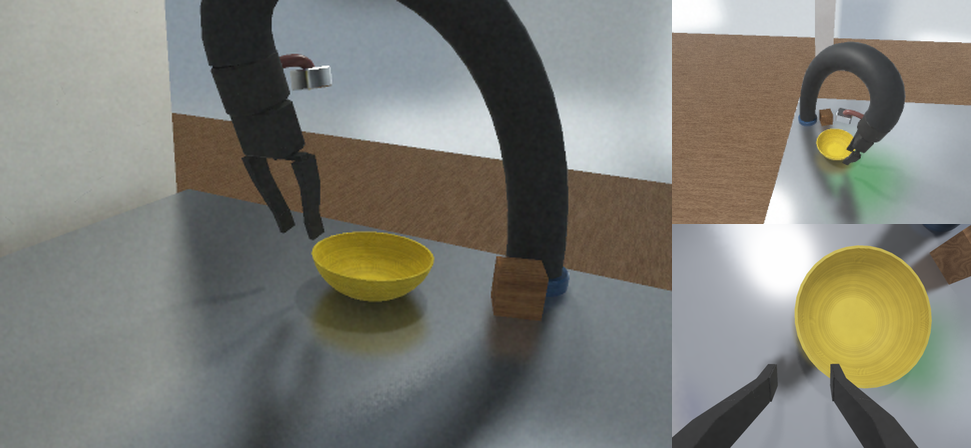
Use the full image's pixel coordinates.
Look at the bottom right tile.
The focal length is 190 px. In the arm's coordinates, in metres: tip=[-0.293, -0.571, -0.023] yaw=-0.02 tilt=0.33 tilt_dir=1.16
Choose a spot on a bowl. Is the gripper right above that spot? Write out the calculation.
Bowl: pixel (863, 315)
Where the gripper would land: (799, 366)
Gap right in the image ≈ 0.080 m
Gap up in the image ≈ 0.064 m
Image right, in the arm's axes = (cos(yaw), sin(yaw)) = (cos(-0.02), sin(-0.02)) = (1.000, -0.020)
Image up, in the arm's axes = (-sin(yaw), cos(yaw)) = (0.020, 1.000)
Move = gap right * image right + gap up * image up = 0.080 * (1.000, -0.020) + 0.064 * (0.020, 1.000) = (0.081, 0.062) m
New position = tip + move = (-0.293, -0.571) + (0.081, 0.062) = (-0.212, -0.509) m
Length of the move = sqrt(0.081^2 + 0.062^2) = 0.102 m
Lined up (within 0.02 m)? 0.102 >= 0.02, so no
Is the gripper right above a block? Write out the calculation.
Block: pixel (954, 256)
Where the gripper would land: (799, 366)
Gap right in the image ≈ 0.193 m
Gap up in the image ≈ 0.138 m
Image right, in the arm's axes = (cos(yaw), sin(yaw)) = (cos(-0.02), sin(-0.02)) = (1.000, -0.020)
Image up, in the arm's axes = (-sin(yaw), cos(yaw)) = (0.020, 1.000)
Move = gap right * image right + gap up * image up = 0.193 * (1.000, -0.020) + 0.138 * (0.020, 1.000) = (0.196, 0.134) m
New position = tip + move = (-0.293, -0.571) + (0.196, 0.134) = (-0.097, -0.437) m
Length of the move = sqrt(0.196^2 + 0.134^2) = 0.237 m
Lined up (within 0.02 m)? 0.237 >= 0.02, so no
